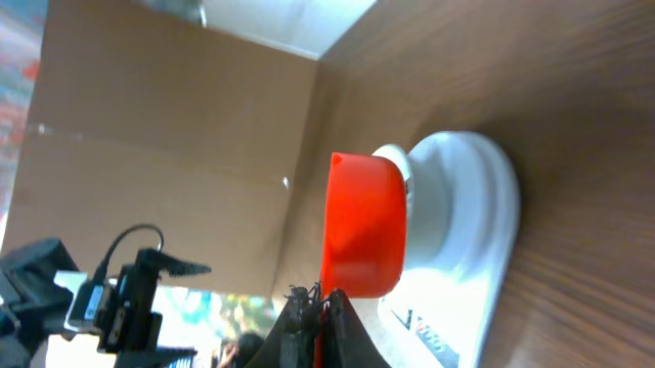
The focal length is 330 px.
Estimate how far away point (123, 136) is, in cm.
95.2
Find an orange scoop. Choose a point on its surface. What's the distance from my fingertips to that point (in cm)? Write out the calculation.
Where the fingertips would meet: pixel (323, 305), depth ≈ 9.5 cm
Orange scoop: pixel (364, 236), depth ≈ 10.6 cm
Forward = object depth − fingertip depth = 10.6 − 9.5 = 1.1 cm
Right of the fingertips ≈ 1.3 cm
Down from the fingertips ≈ -1.8 cm
Straight-line distance = √(forward² + right² + down²) = √(1.1² + 1.3² + (-1.8)²) = 2.5 cm
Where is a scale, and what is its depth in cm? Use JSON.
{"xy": [437, 306], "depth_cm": 29.3}
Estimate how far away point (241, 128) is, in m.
1.034
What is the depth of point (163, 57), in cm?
95.8
